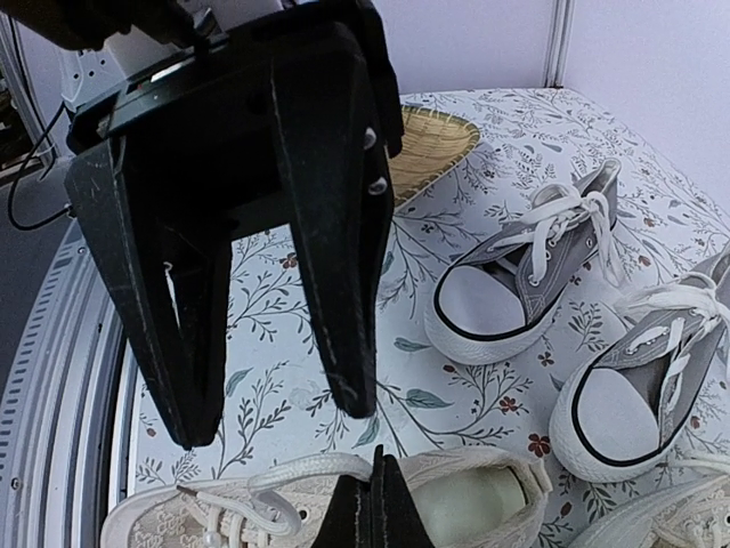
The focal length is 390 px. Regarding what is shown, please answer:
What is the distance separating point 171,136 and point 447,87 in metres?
0.71

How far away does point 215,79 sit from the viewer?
78mm

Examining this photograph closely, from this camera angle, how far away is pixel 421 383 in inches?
10.27

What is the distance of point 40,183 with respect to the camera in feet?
1.72

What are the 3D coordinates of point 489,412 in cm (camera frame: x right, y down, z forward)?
(8.3, 9.5, 24.1)

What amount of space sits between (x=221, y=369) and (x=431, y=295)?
191 mm

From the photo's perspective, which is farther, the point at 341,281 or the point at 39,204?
the point at 39,204

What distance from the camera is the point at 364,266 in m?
0.10

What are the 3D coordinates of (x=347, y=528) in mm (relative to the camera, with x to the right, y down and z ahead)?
(-4, 48, 62)

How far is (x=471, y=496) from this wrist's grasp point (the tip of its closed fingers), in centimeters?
8.0

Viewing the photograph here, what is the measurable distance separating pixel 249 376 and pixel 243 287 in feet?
0.30

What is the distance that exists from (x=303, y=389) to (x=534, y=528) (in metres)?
0.18

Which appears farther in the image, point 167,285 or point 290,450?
point 290,450

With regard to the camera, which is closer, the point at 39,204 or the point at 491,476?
the point at 491,476

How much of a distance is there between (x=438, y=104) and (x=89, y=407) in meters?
0.60

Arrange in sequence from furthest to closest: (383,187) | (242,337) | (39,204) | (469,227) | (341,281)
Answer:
(39,204) > (469,227) > (242,337) > (383,187) > (341,281)

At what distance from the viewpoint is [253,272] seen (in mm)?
342

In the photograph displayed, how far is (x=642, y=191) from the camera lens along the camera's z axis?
1.331 feet

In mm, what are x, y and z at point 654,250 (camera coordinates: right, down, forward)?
(304, -22, 334)

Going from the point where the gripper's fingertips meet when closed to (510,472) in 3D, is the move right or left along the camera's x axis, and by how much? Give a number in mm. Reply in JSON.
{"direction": "right", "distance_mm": 61}

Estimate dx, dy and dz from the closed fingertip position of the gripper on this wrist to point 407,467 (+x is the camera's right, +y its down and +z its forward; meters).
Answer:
(0.017, 0.034, 0.063)

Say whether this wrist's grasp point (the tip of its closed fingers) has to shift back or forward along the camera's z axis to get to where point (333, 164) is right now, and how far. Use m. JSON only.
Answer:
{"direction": "back", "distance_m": 0.019}

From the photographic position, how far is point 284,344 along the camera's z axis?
0.945ft

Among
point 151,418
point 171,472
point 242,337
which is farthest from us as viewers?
point 242,337

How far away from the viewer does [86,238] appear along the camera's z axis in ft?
0.26

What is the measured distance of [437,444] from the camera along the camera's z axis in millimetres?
229

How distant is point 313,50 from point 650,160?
59.2 cm
